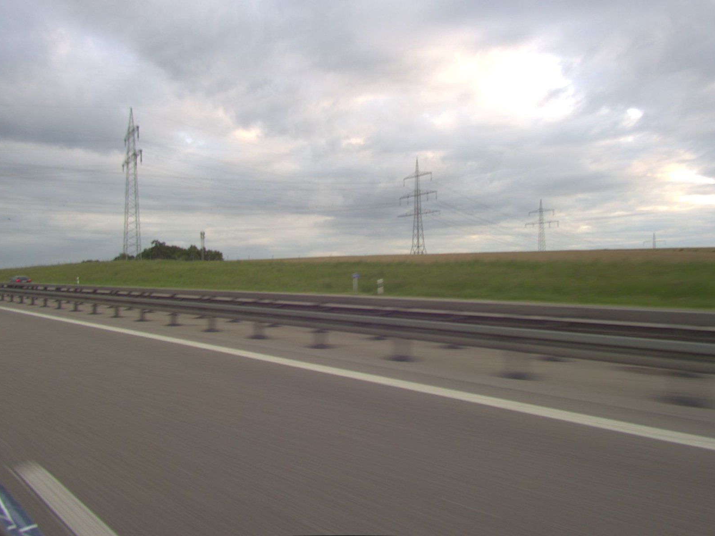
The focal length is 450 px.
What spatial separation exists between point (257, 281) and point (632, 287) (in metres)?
29.6

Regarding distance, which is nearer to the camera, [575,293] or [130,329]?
[130,329]

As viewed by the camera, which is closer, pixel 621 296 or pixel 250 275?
pixel 621 296

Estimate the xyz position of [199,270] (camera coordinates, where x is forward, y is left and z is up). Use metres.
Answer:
(55.89, 20.06, -0.34)

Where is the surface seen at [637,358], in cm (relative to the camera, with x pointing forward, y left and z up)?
(527, -325, -101)

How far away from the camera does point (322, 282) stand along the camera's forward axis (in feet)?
125

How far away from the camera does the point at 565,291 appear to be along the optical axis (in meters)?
23.2

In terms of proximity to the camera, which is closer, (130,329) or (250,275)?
(130,329)

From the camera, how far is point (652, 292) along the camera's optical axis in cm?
2135

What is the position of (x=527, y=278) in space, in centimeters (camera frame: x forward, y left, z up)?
(2573, -970, -55)

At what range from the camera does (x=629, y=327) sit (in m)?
7.81

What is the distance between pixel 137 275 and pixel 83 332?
5503 centimetres

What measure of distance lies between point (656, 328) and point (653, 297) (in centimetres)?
1576

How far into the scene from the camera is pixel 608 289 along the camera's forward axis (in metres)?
22.2

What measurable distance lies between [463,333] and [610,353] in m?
1.92

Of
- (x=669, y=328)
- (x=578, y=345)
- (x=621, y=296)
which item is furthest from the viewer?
(x=621, y=296)

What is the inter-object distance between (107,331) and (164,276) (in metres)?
47.9

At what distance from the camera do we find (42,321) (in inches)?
546

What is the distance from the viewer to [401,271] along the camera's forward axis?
35.2m

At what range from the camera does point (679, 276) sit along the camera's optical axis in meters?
22.6

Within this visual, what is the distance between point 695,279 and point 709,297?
3.45m

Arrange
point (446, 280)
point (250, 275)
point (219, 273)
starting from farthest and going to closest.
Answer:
point (219, 273) > point (250, 275) > point (446, 280)

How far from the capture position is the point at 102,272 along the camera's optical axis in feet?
236
